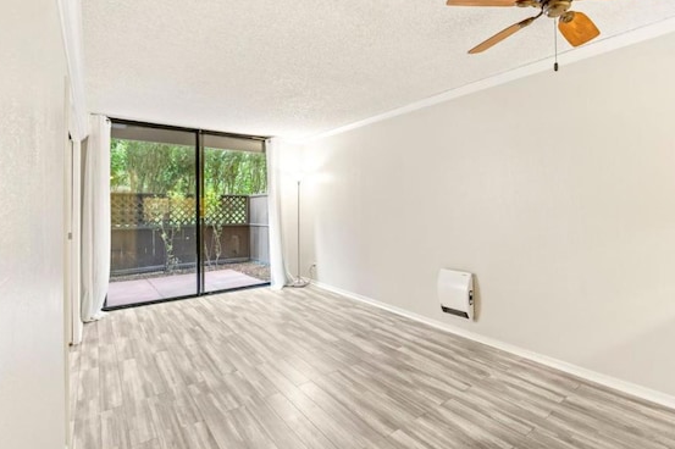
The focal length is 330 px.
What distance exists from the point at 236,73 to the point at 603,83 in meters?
2.94

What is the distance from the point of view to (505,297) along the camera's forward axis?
3151mm

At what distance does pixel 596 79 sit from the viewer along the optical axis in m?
2.56

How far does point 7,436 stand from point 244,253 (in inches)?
211

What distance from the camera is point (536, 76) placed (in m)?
2.87

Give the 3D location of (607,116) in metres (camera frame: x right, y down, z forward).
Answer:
(2.03, -0.82, 2.51)

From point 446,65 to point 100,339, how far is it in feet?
13.9

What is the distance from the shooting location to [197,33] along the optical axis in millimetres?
2193

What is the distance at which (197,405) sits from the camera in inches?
91.9

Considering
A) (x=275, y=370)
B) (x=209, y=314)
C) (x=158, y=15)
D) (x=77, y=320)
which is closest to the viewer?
(x=158, y=15)

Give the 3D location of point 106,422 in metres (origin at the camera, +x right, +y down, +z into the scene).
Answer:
(-1.47, 1.26, 2.16)

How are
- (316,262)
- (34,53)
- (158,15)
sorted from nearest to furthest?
(34,53) → (158,15) → (316,262)

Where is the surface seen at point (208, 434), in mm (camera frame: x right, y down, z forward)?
(-779, 1260, 2056)

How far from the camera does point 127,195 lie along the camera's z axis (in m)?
4.50

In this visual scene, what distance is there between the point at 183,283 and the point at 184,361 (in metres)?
2.46

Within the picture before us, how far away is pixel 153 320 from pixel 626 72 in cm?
507

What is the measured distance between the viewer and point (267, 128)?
491 cm

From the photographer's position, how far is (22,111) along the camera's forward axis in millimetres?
733

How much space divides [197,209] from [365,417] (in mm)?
3863

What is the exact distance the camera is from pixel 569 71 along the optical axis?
268 cm

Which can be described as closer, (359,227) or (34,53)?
(34,53)

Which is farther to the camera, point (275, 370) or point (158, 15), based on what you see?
point (275, 370)
